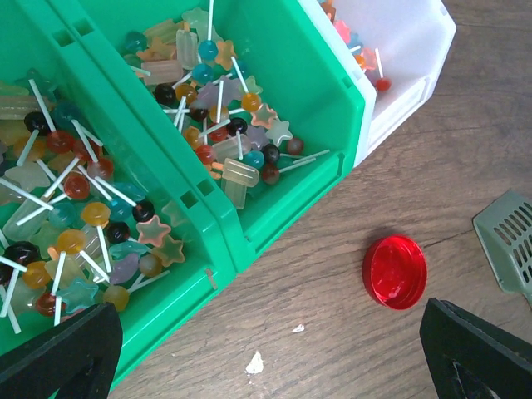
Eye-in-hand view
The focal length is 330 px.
For the fingertips to be even with the red lid, the arm must advance 17 centimeters.
Depth-wise, along the approach, the green plastic bin near [163, 305] lies in front of the fingers by 6 centimeters.
Taken left-right from the claw, the red lid is located 11 centimeters right.
To bring the tool in line with the green plastic bin near [163, 305], nudge it left.
